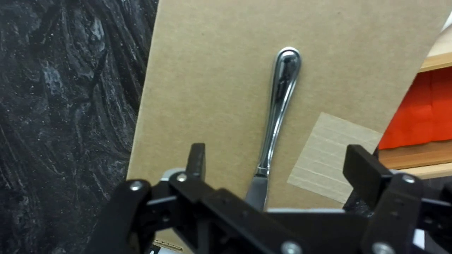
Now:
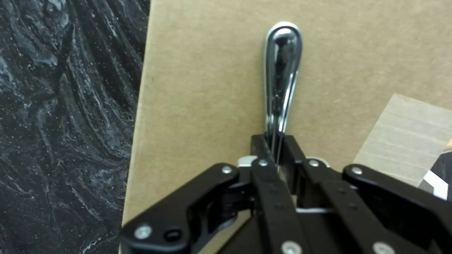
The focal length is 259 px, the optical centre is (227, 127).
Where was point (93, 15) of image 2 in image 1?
[121, 44]
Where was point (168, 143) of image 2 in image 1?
[158, 136]
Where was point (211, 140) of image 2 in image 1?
[188, 137]
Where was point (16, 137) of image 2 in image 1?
[58, 128]
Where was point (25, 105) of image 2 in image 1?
[68, 105]
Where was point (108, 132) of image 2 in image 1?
[124, 131]
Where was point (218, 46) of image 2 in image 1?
[193, 70]
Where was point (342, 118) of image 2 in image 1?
[284, 128]
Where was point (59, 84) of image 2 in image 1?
[93, 92]
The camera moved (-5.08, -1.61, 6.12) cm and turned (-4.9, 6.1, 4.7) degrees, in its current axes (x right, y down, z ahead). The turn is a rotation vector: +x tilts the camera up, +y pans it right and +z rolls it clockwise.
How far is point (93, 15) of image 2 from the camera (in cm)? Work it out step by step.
Match in image 1: (121, 44)
Lens distortion: small
With the camera's turn undone = (121, 44) rotated by (4.9, -6.1, -4.7) degrees = (75, 25)
Parallax in x = 75 - 93 = -18 px
Pixels from centre = 75 - 227 = -152 px
Depth = (focal length * move right - pixels from centre * move ahead) / parallax = (259 * (-5.08) - (-152) * 6.12) / (-18) = (-1315.72 - (-930.24)) / (-18) = -385.48 / (-18) = 21.4 cm
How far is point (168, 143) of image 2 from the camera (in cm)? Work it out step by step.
Match in image 1: (158, 136)
Lens distortion: small
With the camera's turn undone = (158, 136) rotated by (4.9, -6.1, -4.7) degrees = (128, 121)
Parallax in x = 128 - 168 = -40 px
Pixels from centre = 128 - 227 = -99 px
Depth = (focal length * move right - pixels from centre * move ahead) / parallax = (259 * (-5.08) - (-99) * 6.12) / (-40) = (-1315.72 - (-605.88)) / (-40) = -709.84 / (-40) = 17.7 cm
